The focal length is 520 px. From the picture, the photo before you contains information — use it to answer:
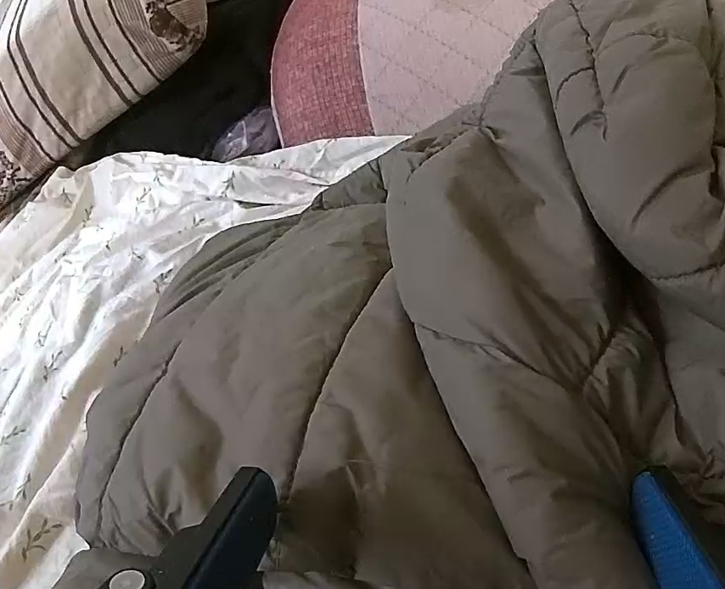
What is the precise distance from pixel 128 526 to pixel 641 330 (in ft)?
0.530

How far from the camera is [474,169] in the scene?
160mm

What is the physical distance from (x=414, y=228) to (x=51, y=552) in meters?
0.223

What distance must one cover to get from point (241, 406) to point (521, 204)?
100mm

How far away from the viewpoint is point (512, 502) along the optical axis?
0.103 meters

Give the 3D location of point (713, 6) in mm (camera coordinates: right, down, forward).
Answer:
(125, -114, 144)

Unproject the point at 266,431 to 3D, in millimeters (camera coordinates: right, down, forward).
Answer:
(-27, 36, 136)

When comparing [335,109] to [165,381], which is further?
[335,109]

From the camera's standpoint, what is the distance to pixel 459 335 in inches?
5.24

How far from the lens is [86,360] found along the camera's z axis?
317mm

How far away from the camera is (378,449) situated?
0.123 meters

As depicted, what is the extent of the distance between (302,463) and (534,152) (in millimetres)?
111

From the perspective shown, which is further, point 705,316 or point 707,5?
point 707,5

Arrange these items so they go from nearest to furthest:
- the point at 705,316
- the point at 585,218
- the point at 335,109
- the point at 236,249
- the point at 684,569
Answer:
the point at 684,569
the point at 705,316
the point at 585,218
the point at 236,249
the point at 335,109

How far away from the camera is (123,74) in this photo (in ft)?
1.488

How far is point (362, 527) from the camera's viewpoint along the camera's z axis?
115mm

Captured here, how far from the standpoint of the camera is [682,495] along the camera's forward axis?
87 millimetres

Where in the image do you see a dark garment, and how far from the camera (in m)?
(238,46), 0.511 m
